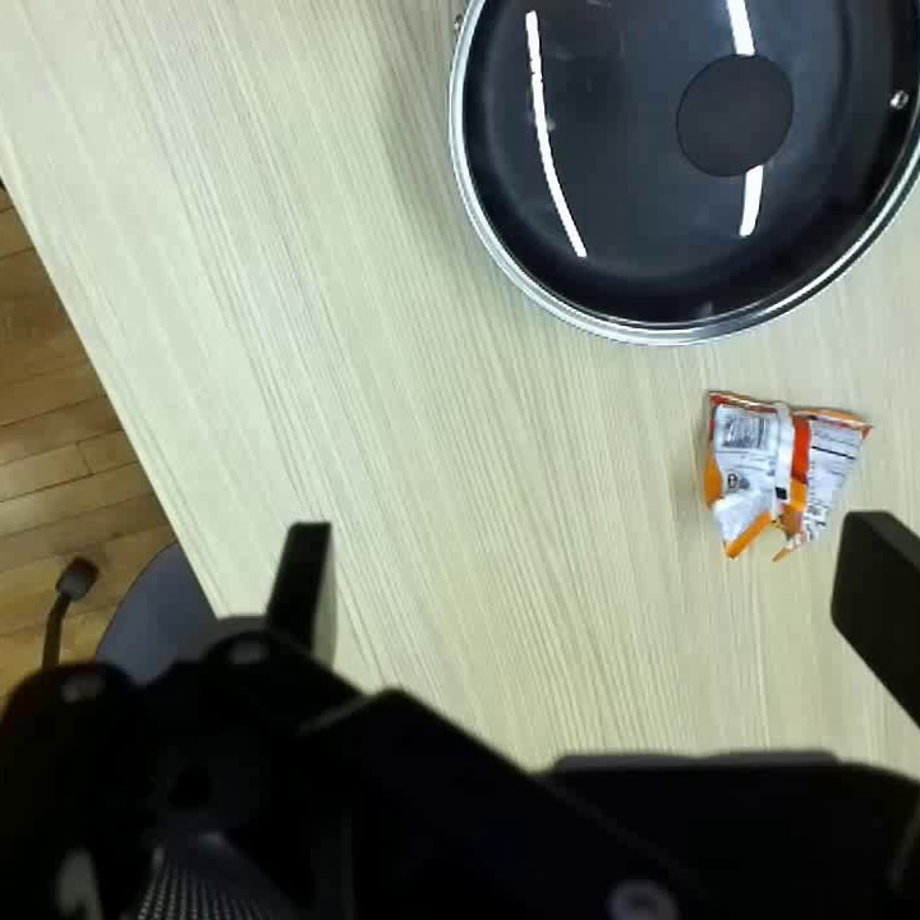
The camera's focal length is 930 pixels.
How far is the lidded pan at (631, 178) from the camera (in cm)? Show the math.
Physical size: about 27.4 cm
Edge pixels: (455, 172), (919, 172)
Apparent size = 919 - 455 = 464 px
Depth = focal length * physical size / apparent size = 930 * 27.4 / 464 = 54.9 cm
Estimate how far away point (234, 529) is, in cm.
68.5
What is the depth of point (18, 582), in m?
1.534
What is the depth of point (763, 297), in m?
0.584
